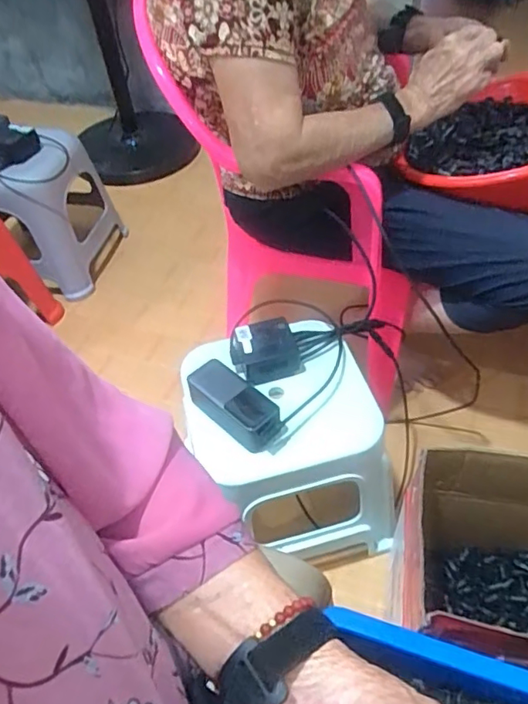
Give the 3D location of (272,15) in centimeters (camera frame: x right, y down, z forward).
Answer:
(0.9, -37.6, 61.9)

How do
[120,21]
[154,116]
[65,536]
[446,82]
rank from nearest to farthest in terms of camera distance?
[65,536], [446,82], [120,21], [154,116]

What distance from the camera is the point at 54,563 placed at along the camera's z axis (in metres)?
0.232

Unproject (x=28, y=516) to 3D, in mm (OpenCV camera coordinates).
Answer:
(-97, 68, 229)

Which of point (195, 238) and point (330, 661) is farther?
point (195, 238)

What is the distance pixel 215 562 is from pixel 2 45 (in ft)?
7.741

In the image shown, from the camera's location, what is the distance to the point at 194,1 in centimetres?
63.6

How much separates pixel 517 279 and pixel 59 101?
2051 mm

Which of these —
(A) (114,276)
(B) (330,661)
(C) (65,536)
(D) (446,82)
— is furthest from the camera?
(A) (114,276)

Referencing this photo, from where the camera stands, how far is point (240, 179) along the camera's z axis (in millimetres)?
821

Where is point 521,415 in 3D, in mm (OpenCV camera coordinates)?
(487, 120, 1048)

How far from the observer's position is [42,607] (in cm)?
22.2

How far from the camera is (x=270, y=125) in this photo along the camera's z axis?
649 mm

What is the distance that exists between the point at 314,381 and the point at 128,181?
1291 millimetres

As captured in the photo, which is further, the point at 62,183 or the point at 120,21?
the point at 120,21

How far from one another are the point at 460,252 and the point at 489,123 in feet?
0.924

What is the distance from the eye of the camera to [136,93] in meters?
1.844

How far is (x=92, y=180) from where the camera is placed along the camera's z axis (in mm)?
1434

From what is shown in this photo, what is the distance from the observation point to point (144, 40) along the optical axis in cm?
73.8

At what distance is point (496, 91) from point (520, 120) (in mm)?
133

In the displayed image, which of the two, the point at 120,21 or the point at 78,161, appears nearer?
the point at 78,161

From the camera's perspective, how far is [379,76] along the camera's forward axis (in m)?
0.815

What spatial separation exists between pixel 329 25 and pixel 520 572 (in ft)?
2.573
